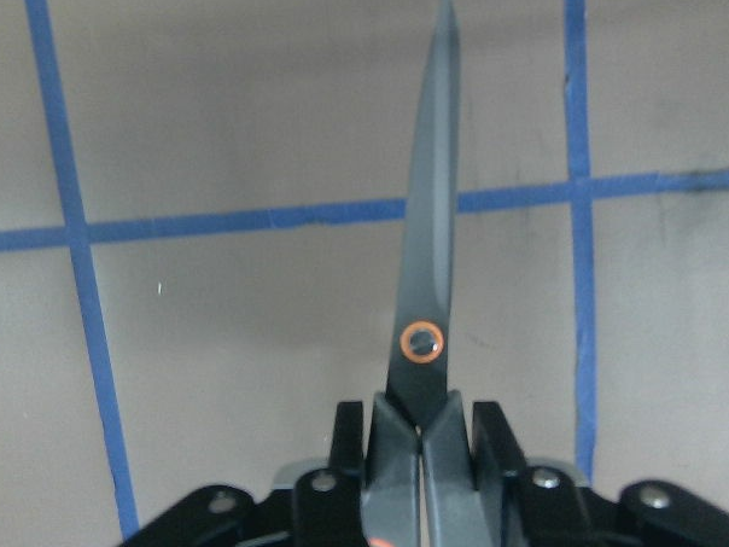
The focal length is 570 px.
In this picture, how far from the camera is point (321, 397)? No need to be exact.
26 cm

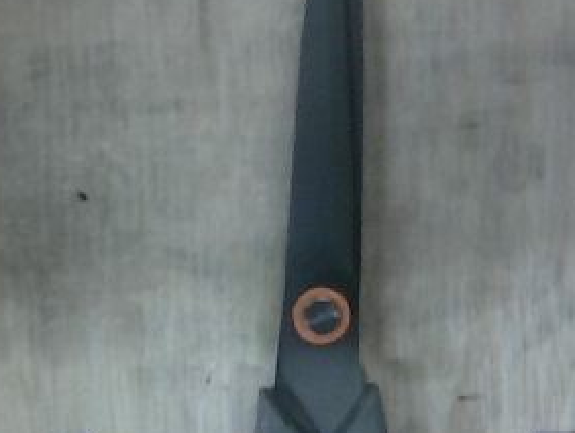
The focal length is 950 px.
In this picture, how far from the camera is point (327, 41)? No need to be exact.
17 cm

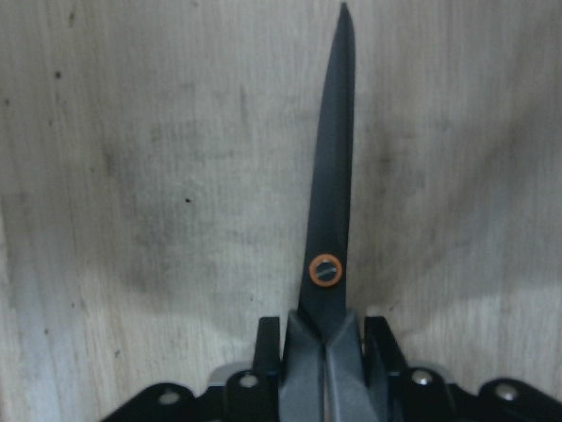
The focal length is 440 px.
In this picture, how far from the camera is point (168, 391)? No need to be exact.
10 cm

